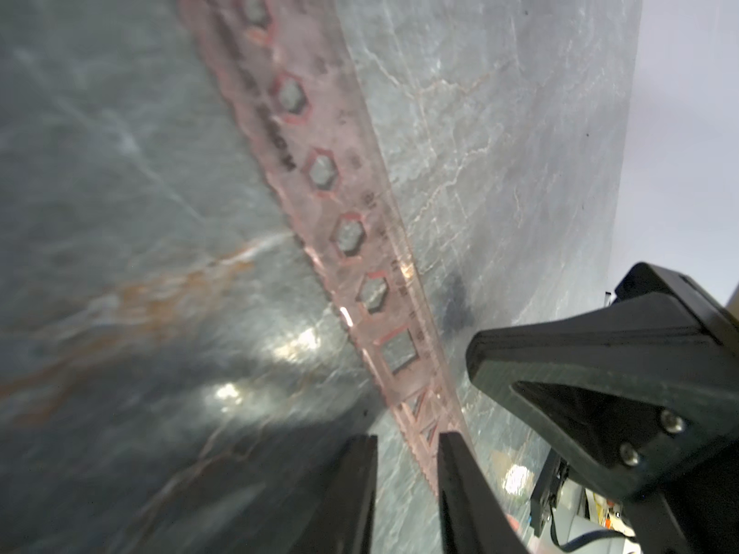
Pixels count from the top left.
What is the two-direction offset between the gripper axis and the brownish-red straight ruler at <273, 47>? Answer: To line the gripper up with the brownish-red straight ruler at <273, 47> in its own frame, it should move 24 mm left and 97 mm up.
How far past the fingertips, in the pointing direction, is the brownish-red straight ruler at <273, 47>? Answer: To be level with the brownish-red straight ruler at <273, 47>, the gripper must still advance 9 mm.
